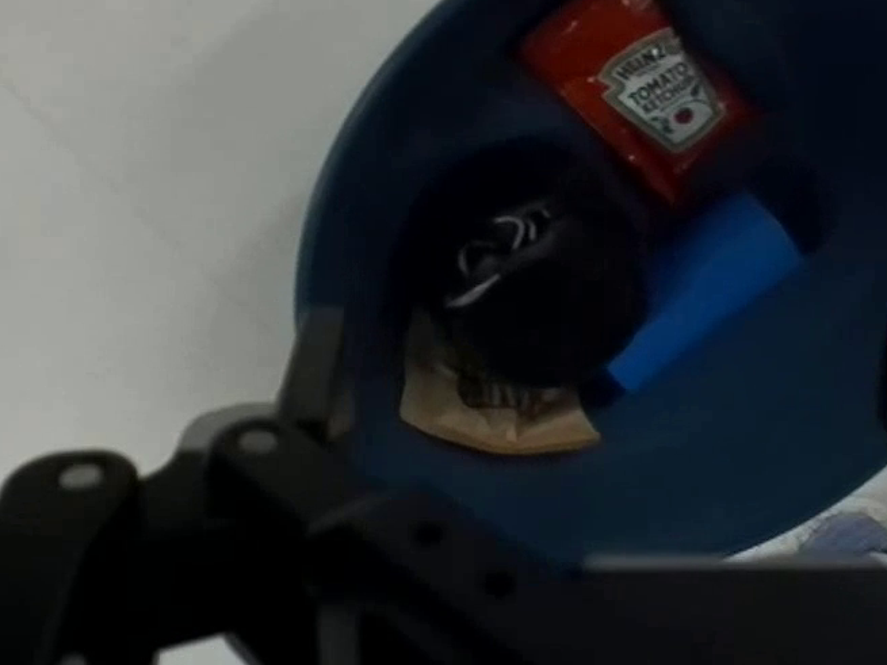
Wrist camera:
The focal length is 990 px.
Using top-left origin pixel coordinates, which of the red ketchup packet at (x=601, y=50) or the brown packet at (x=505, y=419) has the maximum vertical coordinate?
The brown packet.

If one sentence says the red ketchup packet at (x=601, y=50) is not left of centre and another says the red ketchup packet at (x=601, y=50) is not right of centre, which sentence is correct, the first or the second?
The first.

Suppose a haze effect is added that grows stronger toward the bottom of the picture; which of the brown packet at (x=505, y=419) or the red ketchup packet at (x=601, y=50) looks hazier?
The brown packet.

